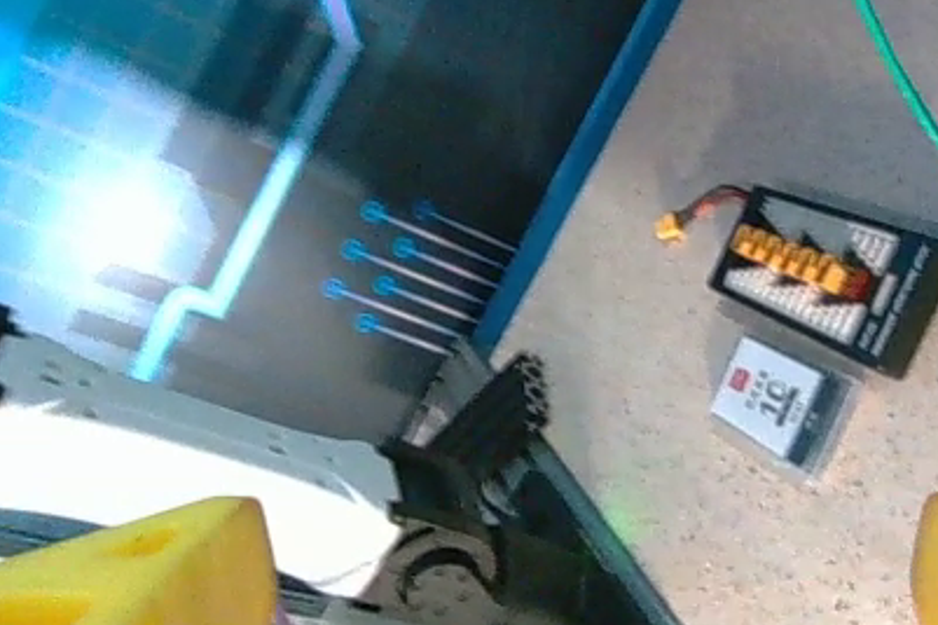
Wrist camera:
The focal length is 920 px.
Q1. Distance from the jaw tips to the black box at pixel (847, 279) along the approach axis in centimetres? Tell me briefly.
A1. Still 32.2 cm.

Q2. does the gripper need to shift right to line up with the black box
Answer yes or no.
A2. yes

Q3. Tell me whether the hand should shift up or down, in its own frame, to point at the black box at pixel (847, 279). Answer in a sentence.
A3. The gripper should go down.

